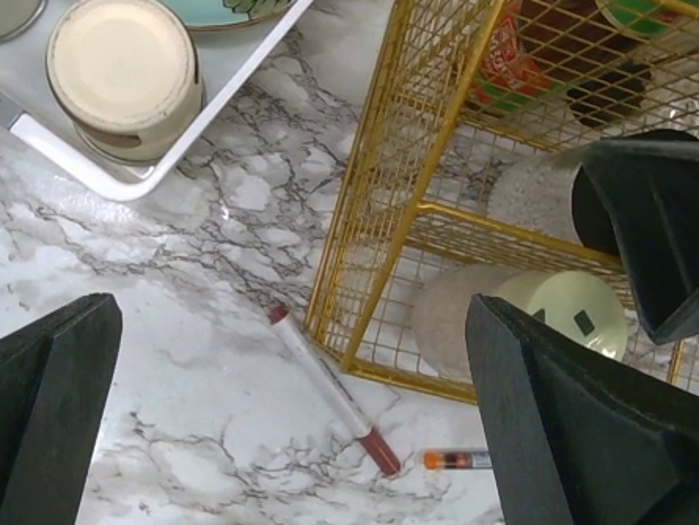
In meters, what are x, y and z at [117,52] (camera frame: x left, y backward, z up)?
(0.104, -0.266, 0.094)

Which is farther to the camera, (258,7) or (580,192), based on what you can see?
(258,7)

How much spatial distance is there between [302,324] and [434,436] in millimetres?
110

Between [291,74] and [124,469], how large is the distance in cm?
25.3

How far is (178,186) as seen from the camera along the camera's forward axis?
1.174 feet

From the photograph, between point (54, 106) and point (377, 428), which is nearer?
point (54, 106)

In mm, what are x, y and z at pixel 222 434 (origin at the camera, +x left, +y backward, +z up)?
(75, -365, -101)

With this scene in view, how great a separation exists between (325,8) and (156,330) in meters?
0.22

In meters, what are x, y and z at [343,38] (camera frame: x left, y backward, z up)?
(0.004, -0.378, 0.140)

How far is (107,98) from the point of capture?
0.27 metres

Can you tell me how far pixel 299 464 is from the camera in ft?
1.23

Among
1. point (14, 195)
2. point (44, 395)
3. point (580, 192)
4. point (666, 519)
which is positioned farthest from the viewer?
point (14, 195)

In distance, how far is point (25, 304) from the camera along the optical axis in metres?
0.34

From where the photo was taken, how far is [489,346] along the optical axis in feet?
0.43

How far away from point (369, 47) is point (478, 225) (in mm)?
192

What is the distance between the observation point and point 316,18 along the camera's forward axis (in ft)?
1.23

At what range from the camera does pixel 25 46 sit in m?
0.34

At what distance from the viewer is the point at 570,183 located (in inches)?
11.29

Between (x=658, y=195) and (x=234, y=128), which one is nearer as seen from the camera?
(x=658, y=195)

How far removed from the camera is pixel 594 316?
0.827 feet

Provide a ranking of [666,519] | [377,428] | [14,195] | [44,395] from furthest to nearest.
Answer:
[377,428], [14,195], [44,395], [666,519]

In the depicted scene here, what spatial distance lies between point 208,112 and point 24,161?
13.4 centimetres

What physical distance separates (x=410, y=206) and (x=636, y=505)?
160 mm
